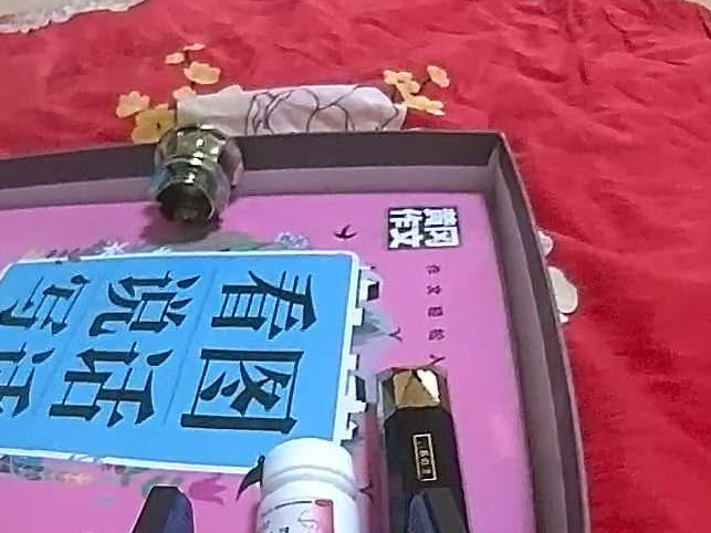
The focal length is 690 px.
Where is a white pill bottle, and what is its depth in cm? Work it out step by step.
Location: (314, 523)
Edges: (253, 519), (363, 522)
Apparent size = sqrt((363 - 253)^2 + (522 - 519)^2) = 110 px
Physical size: about 2.8 cm
Distance from the camera = focal length * physical size / apparent size = 690 * 2.8 / 110 = 17.6 cm
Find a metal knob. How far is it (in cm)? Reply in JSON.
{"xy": [192, 175], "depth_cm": 29.8}
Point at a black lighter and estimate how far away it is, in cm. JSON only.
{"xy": [419, 446], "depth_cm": 18.1}
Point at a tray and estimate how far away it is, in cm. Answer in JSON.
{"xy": [552, 346], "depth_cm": 20.2}
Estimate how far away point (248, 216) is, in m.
0.321
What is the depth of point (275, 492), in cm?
17.3
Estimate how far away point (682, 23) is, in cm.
49.9
